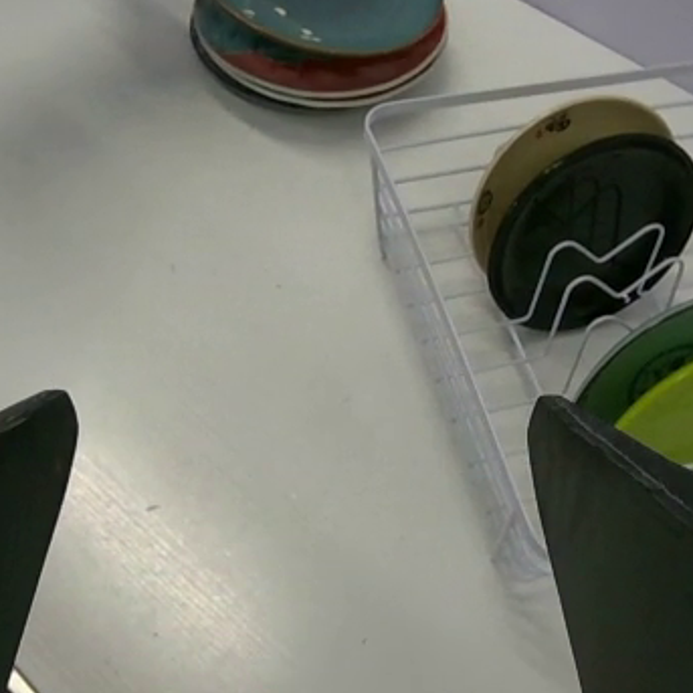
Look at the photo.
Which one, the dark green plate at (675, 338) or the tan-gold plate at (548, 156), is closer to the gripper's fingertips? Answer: the dark green plate
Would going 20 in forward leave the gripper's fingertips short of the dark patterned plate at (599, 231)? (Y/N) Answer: N
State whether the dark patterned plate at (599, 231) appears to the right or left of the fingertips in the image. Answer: right
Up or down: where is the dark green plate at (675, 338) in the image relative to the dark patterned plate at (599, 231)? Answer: down
